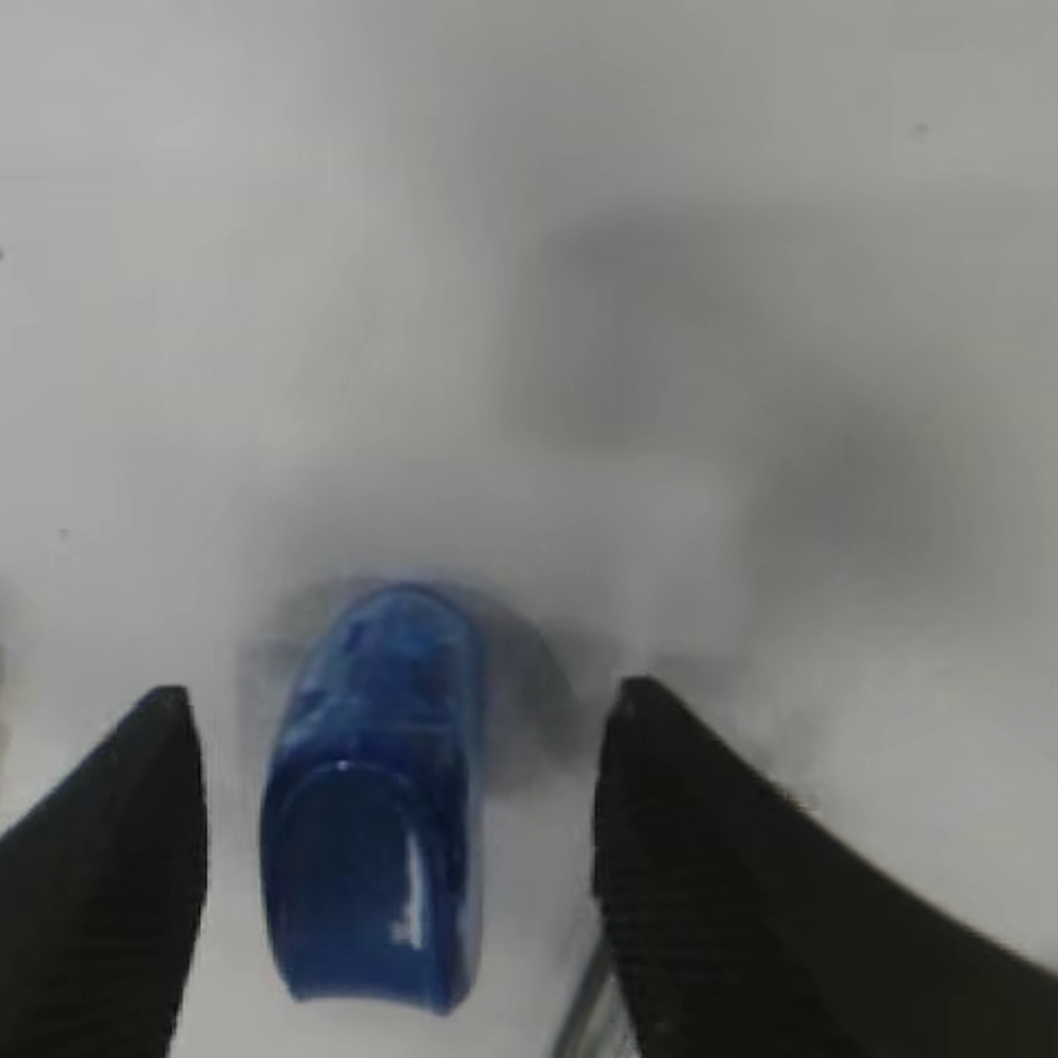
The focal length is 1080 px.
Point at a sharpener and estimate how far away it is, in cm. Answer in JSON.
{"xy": [373, 794], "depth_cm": 9.4}
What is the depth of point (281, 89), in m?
0.111
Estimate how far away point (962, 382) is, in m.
0.110
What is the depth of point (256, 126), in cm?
11.2
